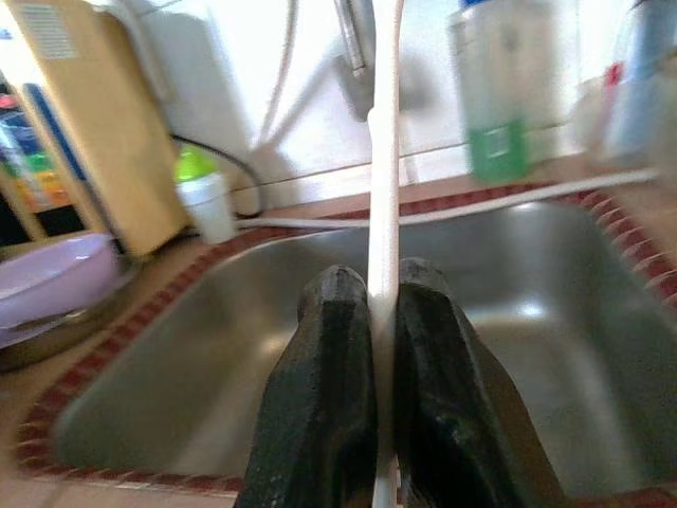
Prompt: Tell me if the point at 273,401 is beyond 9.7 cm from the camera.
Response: Nope

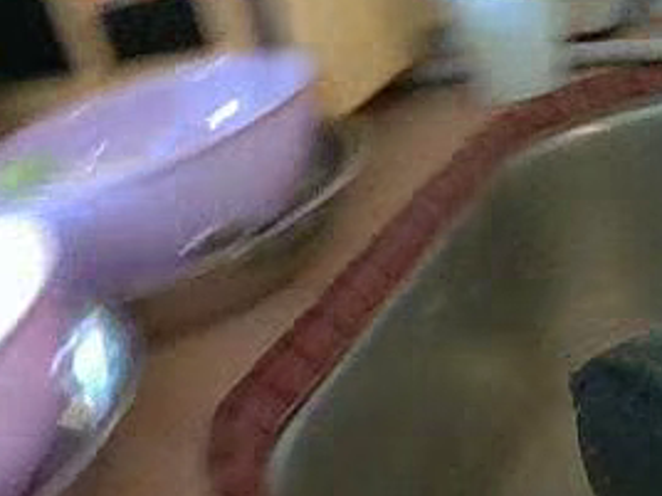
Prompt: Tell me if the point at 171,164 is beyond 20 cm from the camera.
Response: Yep

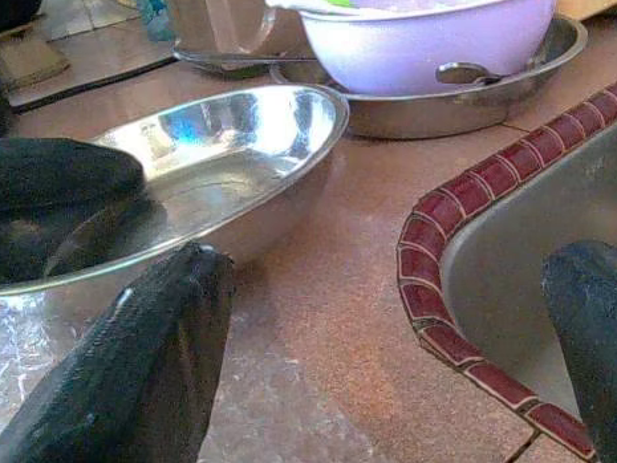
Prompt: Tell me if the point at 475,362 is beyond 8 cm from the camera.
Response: Yep

